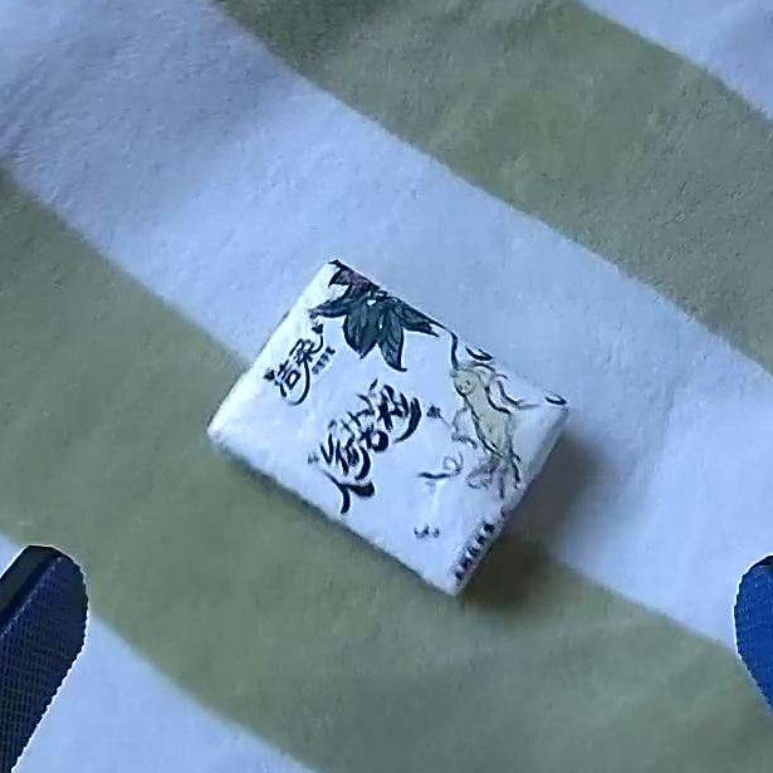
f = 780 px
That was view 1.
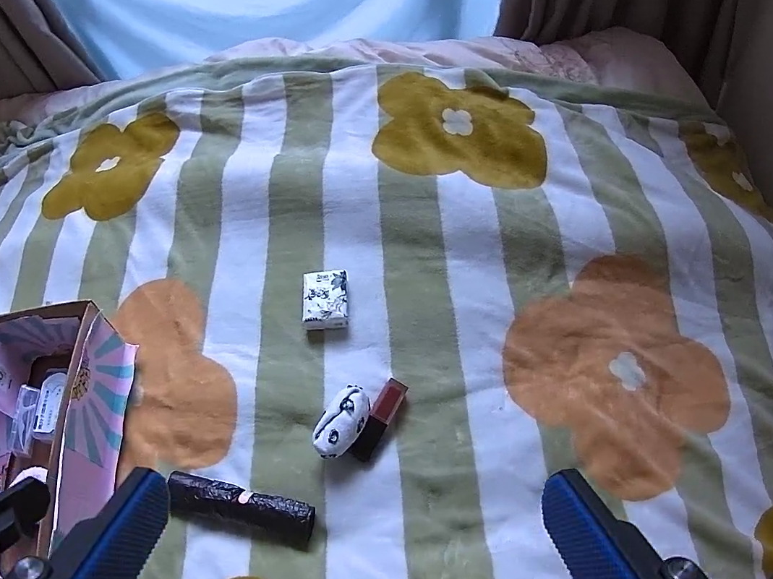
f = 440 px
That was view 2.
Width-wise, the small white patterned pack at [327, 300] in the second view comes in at 49 millimeters.
